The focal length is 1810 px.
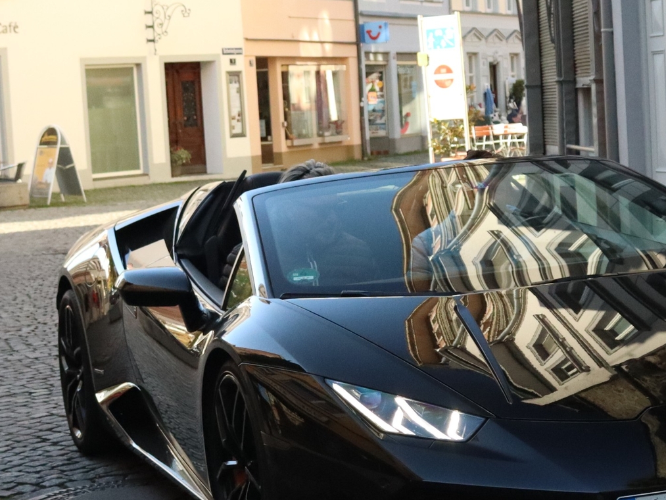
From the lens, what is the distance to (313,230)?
6.26m

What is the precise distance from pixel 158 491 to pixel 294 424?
2.35 meters

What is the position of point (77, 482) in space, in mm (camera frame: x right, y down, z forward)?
(-1076, 982, 7681)

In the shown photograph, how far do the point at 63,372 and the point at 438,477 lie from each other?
13.6 ft

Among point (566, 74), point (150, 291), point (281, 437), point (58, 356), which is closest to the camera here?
point (281, 437)

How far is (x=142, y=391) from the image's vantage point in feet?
23.3

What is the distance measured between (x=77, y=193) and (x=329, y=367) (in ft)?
99.3

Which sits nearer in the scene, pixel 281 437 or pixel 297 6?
pixel 281 437

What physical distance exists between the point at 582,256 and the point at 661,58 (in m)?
11.5

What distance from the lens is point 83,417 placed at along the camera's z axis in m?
8.25

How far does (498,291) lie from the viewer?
572 centimetres

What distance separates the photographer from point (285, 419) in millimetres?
5185

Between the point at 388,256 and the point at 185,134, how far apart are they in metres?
37.9

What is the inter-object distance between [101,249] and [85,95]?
3332 cm

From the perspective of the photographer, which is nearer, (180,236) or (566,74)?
(180,236)

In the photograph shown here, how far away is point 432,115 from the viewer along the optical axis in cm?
2505

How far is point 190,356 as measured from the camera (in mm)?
6312

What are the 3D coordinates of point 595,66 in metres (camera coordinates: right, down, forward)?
(2.75, -1.92, 18.88)

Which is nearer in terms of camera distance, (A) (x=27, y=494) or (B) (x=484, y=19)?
(A) (x=27, y=494)

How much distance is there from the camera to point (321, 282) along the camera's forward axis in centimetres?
589

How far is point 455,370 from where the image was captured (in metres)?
5.06

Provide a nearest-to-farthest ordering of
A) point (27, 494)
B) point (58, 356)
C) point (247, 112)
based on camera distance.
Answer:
point (27, 494) → point (58, 356) → point (247, 112)

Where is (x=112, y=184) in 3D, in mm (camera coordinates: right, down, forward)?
(-5042, -1489, 41813)
